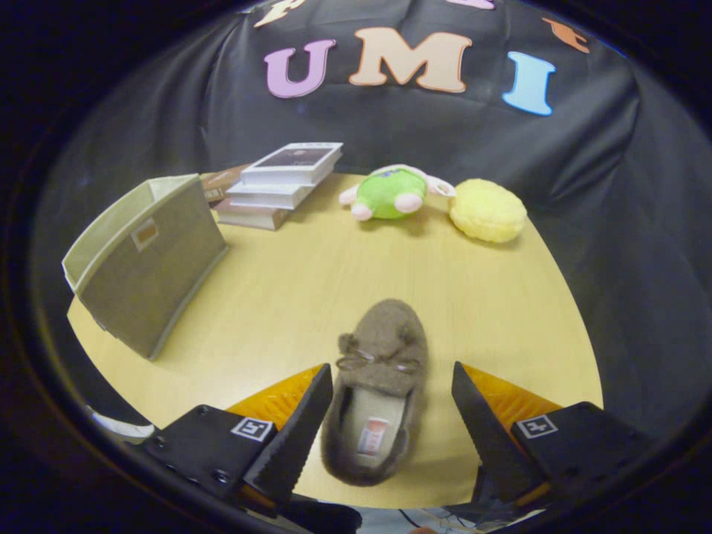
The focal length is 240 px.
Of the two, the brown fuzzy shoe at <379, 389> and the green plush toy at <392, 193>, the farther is the green plush toy.
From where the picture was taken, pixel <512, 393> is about 86 mm away.
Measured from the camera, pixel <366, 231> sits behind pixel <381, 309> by 213 mm.
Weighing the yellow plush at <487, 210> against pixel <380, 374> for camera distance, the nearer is pixel <380, 374>.
